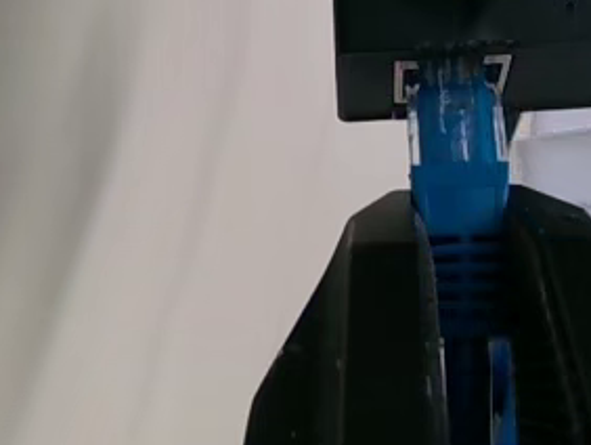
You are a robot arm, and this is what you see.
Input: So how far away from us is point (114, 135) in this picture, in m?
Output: 0.224 meters.
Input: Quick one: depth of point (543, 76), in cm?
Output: 9.9 centimeters.
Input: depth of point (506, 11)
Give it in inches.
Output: 3.7 inches.
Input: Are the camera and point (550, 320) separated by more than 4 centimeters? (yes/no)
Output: Yes.
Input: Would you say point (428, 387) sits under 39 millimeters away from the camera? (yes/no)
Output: No.
